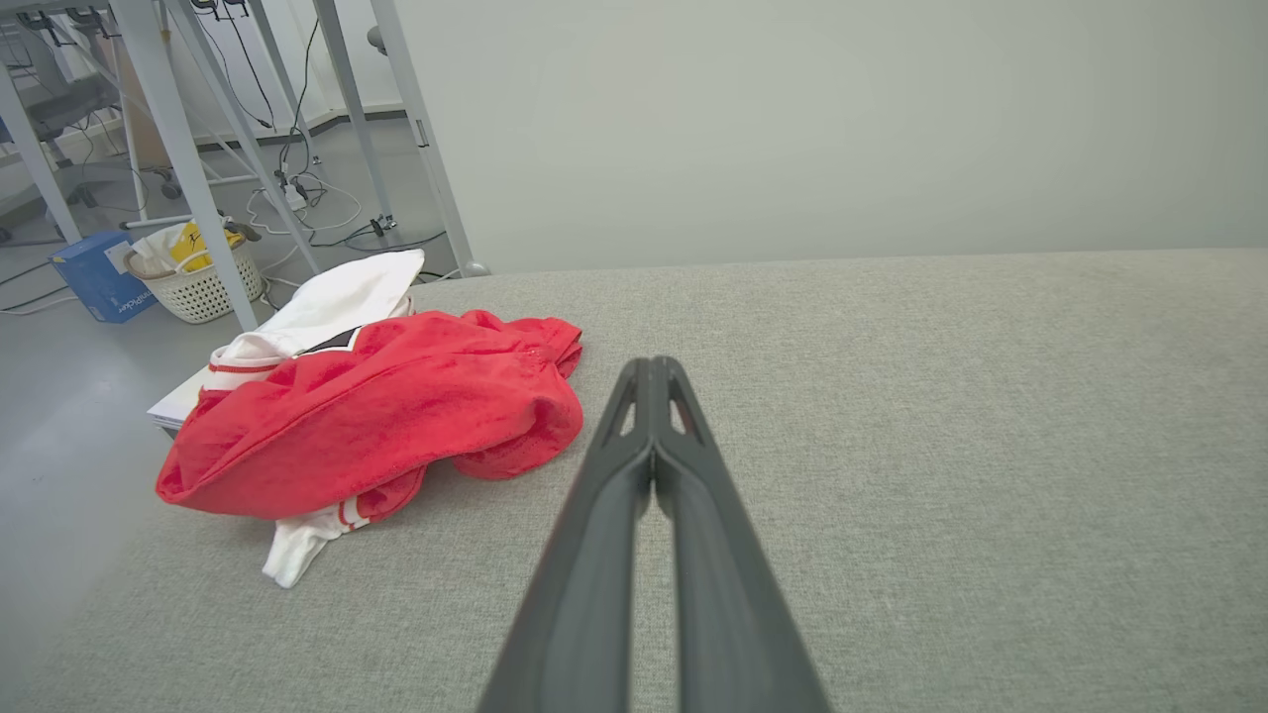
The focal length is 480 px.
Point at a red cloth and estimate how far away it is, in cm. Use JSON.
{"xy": [429, 387], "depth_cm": 23.7}
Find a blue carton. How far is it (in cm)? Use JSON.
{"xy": [112, 293], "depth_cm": 118.2}
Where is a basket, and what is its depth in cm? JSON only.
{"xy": [191, 293], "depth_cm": 113.5}
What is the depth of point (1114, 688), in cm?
17.2
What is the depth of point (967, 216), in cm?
63.0
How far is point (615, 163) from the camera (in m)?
0.64
